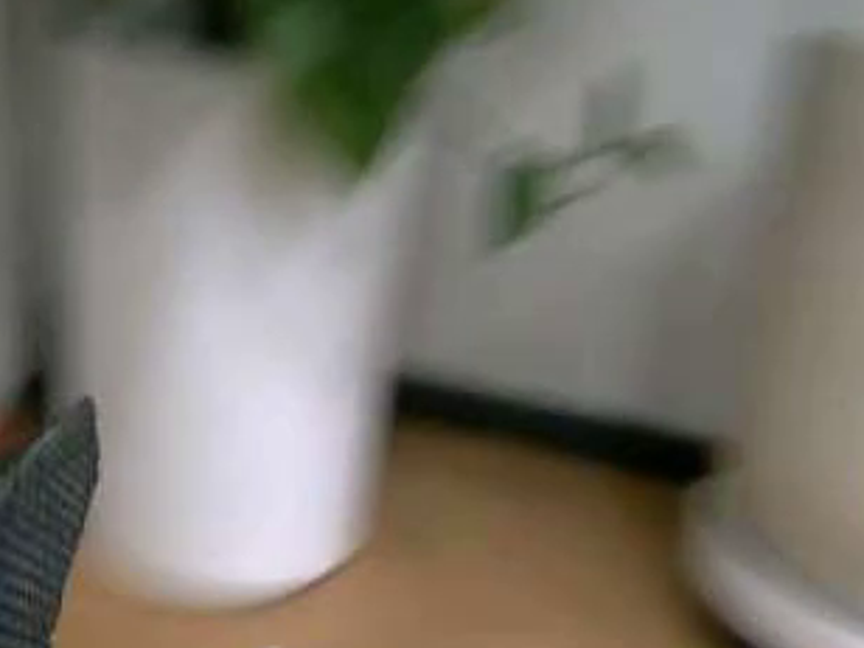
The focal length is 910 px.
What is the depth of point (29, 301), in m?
1.269
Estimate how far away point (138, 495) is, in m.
0.916
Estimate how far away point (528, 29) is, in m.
1.253
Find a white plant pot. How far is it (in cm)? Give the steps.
Position in the image: (217, 349)
Edge pixels: (63, 316), (391, 329)
Size in pixels = sqrt((391 - 63)^2 + (329 - 316)^2) = 328 px
Physical size: about 34.0 cm
Distance from the camera = focal length * physical size / size in pixels = 910 * 34.0 / 328 = 94.3 cm
